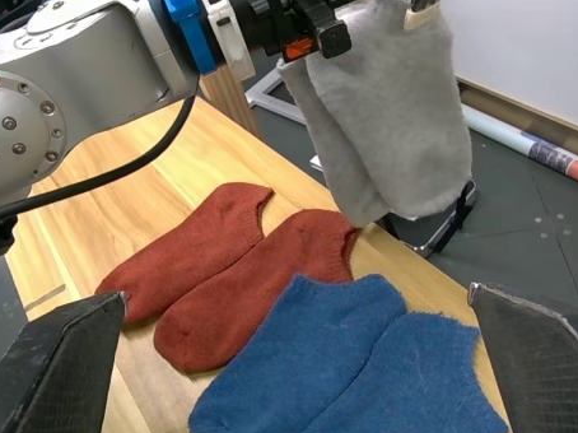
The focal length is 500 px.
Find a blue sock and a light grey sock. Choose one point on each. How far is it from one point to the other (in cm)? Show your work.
Blue sock: pixel (312, 345), depth ≈ 34.8 cm
Light grey sock: pixel (388, 93), depth ≈ 30.5 cm
Offset across the image ≈ 16.9 cm
Depth offset = 34.8 − 30.5 = 4.3 cm
Total distance = √(offset across the image² + depth offset²) = √(16.9² + 4.3²) = 17.4 cm
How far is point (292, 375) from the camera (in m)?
0.340
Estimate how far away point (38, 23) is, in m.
0.205
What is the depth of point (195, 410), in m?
0.346
